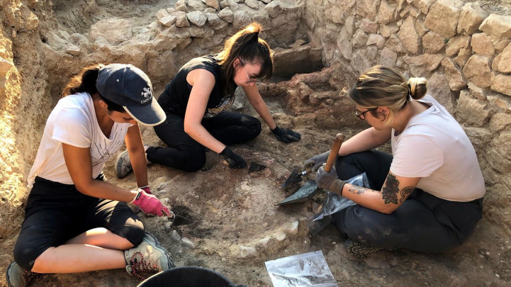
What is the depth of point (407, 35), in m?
2.867
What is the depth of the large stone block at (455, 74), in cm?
248.4
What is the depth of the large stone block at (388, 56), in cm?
318.2
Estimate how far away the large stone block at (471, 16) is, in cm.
228.7
